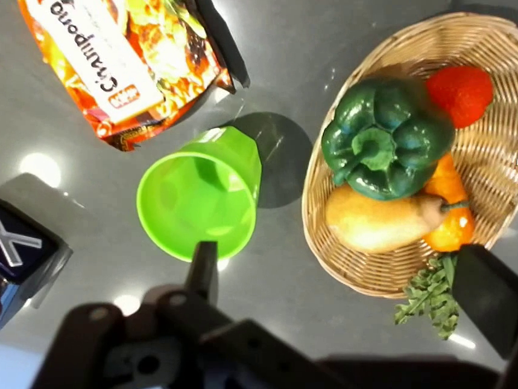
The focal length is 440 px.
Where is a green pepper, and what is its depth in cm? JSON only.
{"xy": [389, 133], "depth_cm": 28.2}
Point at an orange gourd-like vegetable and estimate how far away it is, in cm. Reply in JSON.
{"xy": [451, 235], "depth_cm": 35.5}
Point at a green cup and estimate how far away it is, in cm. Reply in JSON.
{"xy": [199, 186], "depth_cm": 41.3}
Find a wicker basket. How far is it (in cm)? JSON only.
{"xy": [502, 148], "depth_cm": 35.3}
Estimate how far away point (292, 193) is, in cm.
42.2
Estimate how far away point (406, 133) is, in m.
0.277
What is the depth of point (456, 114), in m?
0.322
